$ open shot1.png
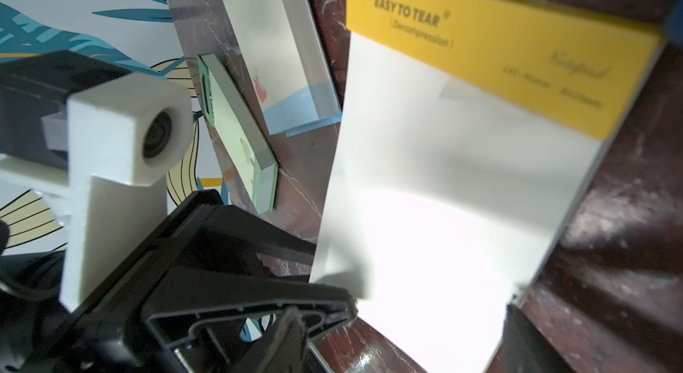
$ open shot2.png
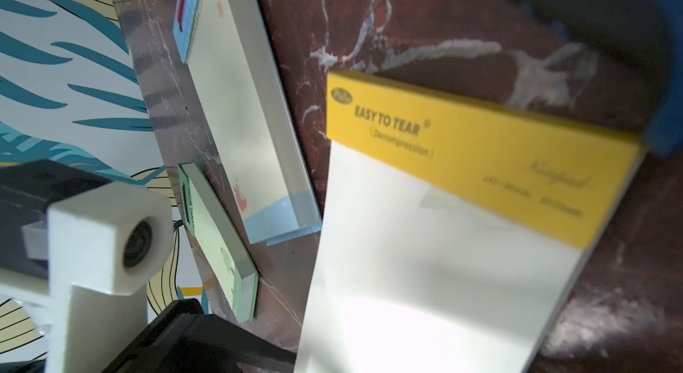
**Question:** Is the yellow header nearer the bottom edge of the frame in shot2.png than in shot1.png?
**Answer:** Yes.

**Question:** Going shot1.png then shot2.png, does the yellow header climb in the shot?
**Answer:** No.

